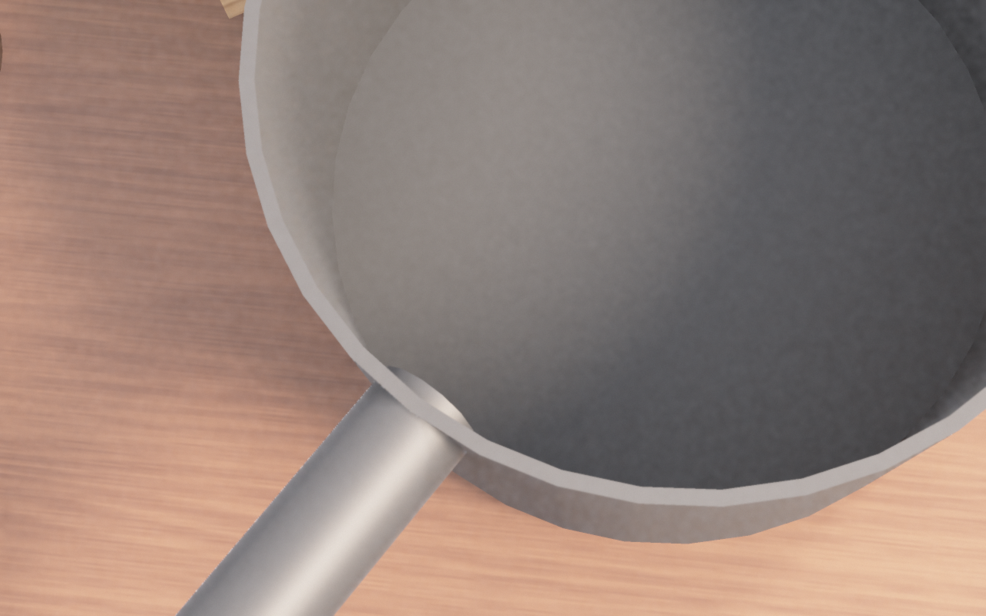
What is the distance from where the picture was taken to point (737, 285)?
0.411 metres

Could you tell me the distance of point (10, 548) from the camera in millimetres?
408

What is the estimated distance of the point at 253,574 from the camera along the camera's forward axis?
0.993ft

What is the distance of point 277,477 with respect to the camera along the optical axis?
1.343ft

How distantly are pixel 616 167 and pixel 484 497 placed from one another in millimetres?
85

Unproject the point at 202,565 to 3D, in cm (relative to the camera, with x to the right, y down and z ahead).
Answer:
(-6.7, 6.0, 40.5)

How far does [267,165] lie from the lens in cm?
32.9

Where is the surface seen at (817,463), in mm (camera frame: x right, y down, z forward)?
(74, 36, 400)

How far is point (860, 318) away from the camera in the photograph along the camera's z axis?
1.338 ft

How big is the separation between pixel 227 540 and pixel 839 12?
0.634 ft

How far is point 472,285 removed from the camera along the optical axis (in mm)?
414

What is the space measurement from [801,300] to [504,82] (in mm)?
89

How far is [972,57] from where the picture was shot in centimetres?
41.5

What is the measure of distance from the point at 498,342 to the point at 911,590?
110 mm

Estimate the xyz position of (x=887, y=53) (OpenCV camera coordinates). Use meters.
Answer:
(0.095, -0.061, 0.422)

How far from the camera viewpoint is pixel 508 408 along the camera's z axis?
406mm

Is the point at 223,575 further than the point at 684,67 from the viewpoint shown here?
No

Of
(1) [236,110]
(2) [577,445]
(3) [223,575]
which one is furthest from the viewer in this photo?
(1) [236,110]

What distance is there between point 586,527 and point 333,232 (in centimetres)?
9.3

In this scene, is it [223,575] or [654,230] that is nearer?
[223,575]

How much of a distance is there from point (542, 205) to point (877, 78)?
0.086m

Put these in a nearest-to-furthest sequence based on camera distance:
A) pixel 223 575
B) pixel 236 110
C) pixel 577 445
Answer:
pixel 223 575, pixel 577 445, pixel 236 110

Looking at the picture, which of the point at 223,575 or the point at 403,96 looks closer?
the point at 223,575
